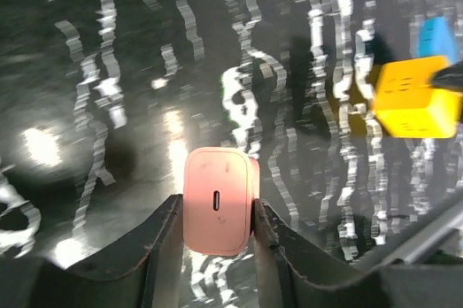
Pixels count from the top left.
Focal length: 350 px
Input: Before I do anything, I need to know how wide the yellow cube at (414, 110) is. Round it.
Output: 3 inches.
